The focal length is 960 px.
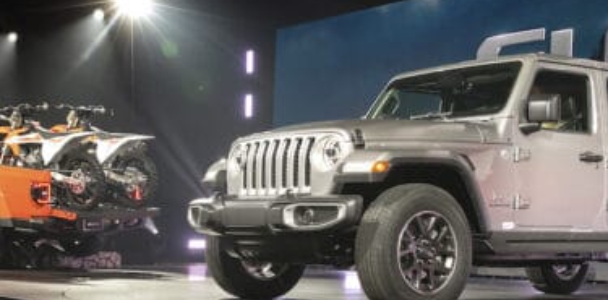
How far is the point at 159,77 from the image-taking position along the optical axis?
15288mm

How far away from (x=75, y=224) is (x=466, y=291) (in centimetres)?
455

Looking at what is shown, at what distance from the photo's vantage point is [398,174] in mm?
5036

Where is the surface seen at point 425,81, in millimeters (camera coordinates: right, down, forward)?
(761, -426, 6011)

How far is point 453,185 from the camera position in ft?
17.1

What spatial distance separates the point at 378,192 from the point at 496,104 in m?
0.93

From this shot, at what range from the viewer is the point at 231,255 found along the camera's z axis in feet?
19.2

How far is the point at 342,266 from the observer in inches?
209

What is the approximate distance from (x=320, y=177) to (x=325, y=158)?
0.10 meters

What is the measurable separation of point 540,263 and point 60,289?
3243 mm

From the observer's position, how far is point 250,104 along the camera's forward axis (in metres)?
15.0

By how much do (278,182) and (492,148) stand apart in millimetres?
1165

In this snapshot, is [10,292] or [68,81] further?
[68,81]

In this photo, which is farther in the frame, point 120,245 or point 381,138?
point 120,245

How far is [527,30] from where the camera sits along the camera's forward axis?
37.0ft

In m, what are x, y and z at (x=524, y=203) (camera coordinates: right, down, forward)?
(1.22, 0.30, 5.28)

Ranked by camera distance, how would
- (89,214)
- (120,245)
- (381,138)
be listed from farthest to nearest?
(120,245), (89,214), (381,138)

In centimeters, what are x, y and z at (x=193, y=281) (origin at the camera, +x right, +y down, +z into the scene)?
(-91, 109, 799)

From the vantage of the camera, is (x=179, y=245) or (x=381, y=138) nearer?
(x=381, y=138)

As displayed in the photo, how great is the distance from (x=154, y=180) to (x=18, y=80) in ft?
16.0

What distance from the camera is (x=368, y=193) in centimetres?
517

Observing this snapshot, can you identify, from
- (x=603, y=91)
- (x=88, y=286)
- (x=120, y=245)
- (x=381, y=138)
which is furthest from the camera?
(x=120, y=245)

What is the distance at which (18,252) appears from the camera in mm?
10955
